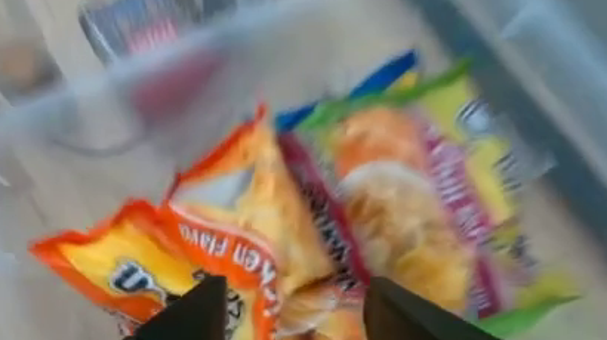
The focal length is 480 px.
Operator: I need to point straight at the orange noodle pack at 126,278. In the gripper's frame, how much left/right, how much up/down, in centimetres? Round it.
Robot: 5 left, 2 down
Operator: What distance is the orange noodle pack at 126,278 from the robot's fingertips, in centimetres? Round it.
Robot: 8
